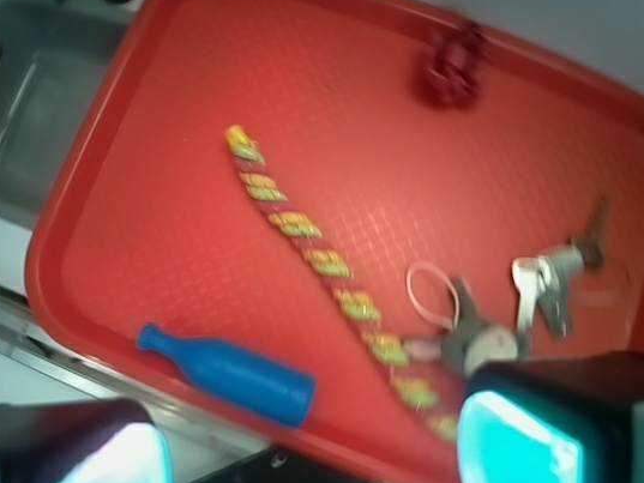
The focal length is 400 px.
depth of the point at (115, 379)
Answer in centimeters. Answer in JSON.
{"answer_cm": 24.4}
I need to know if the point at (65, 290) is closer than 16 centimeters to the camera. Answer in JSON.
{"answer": false}
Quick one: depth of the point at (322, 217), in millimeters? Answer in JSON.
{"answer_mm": 260}
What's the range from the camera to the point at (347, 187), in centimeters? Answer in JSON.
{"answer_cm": 26.3}
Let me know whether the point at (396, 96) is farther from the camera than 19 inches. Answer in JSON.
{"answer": false}
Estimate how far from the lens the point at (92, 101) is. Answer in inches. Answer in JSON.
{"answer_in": 10.3}
